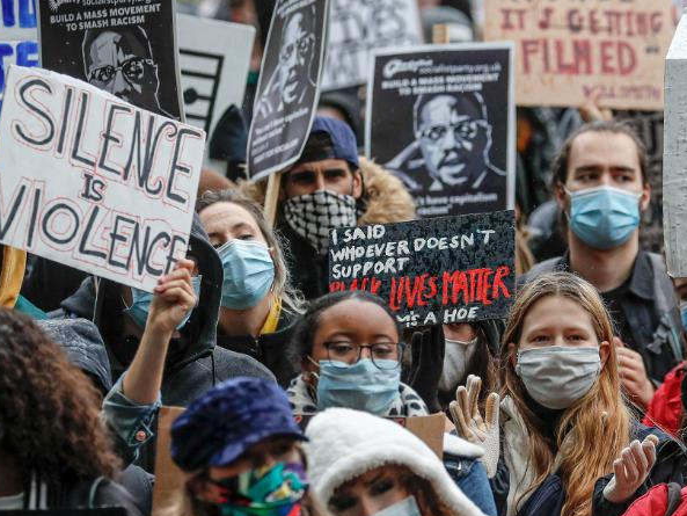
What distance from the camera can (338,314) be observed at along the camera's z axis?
480 inches

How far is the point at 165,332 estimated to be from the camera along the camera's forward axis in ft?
35.3

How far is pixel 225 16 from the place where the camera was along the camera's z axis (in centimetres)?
2555

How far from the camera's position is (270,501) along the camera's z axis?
28.1ft

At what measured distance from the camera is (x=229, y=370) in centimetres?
1262

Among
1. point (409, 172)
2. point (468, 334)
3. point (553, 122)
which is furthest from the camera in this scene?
point (553, 122)

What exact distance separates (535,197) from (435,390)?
7.22m

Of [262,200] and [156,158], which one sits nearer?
[156,158]

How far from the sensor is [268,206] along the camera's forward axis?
16.1 m

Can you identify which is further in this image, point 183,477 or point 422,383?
point 422,383

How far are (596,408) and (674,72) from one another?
1160 mm

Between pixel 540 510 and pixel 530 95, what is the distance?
27.1ft

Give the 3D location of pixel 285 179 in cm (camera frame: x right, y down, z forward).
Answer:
(-23, -32, 1639)

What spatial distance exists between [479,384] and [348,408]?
6.57 feet

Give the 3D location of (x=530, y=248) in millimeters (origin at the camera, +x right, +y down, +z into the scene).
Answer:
(846, -42, 18499)

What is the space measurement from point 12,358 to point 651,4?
1160 cm

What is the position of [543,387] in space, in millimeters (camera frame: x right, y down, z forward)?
(632, 409, 12857)

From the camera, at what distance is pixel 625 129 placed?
53.5 feet

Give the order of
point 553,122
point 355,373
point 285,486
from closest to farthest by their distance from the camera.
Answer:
point 285,486 < point 355,373 < point 553,122

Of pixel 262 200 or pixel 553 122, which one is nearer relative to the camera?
pixel 262 200

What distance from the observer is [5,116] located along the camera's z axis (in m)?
11.6

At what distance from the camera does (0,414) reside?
9.44 m

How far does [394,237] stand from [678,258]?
6.72 ft
